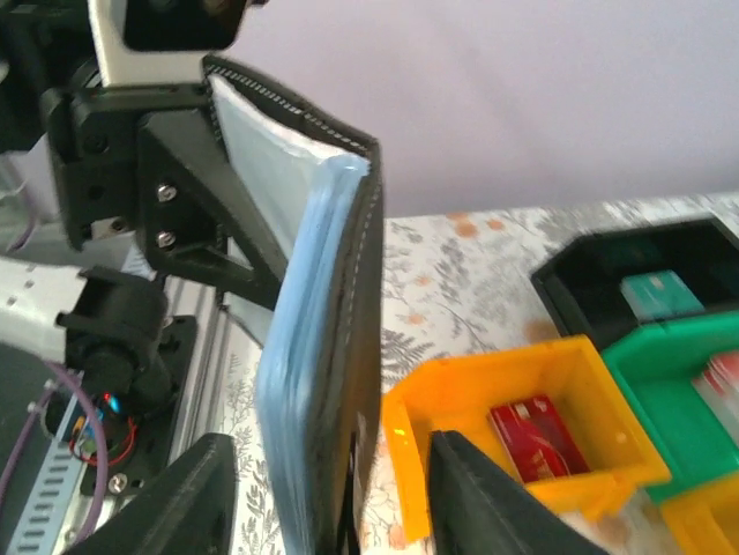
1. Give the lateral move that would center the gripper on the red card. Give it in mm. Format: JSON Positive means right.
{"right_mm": 163}
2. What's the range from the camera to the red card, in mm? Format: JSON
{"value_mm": 423}
